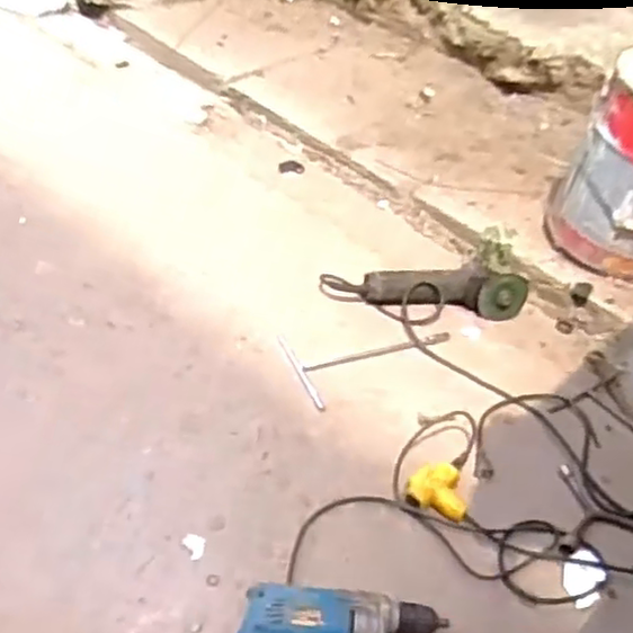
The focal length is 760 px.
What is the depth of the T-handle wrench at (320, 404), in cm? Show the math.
Edge pixels: (277, 342), (449, 338)
True span across the line of sight ≈ 29.5 cm
Span in pixels = √((449 - 277)² + (342 - 338)²) = 172 px
Distance = focal length × true span / span in pixels = 760 × 29.5 / 172 = 130.3 cm
